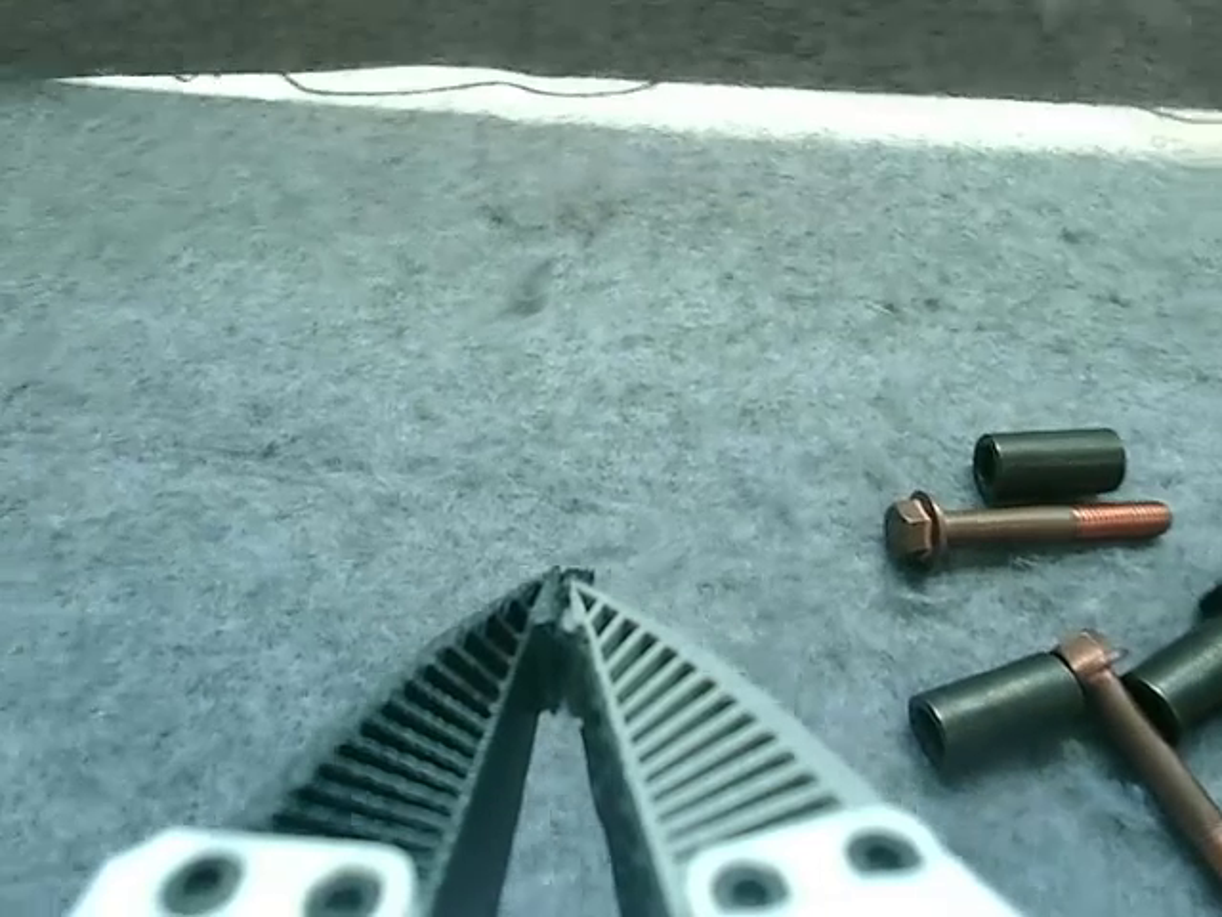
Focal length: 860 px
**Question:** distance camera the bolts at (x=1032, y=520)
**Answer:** 22.5 centimeters.

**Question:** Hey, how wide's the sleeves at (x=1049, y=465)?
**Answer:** 1.9 centimeters.

